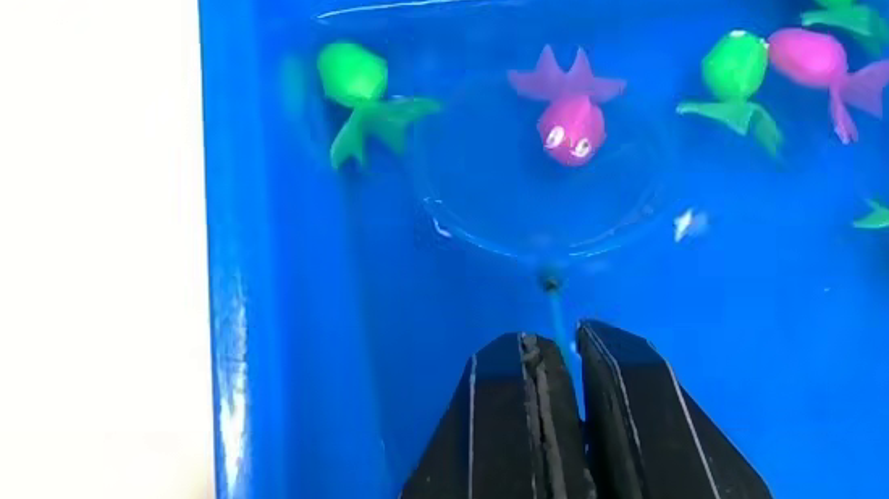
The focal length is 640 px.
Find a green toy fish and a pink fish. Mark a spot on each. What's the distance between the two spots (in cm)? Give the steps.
Green toy fish: pixel (734, 67), depth ≈ 17.5 cm
Pink fish: pixel (810, 58), depth ≈ 18.0 cm
Offset across the image ≈ 2.4 cm
Depth offset = 18.0 - 17.5 = 0.5 cm
Distance = √(offset across the image² + depth offset²) = √(2.4² + 0.5²) = 2.5 cm
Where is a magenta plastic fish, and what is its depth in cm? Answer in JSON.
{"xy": [573, 133], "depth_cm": 16.4}
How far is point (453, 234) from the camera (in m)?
0.163
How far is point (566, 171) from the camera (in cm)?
17.2
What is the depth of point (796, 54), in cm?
18.1
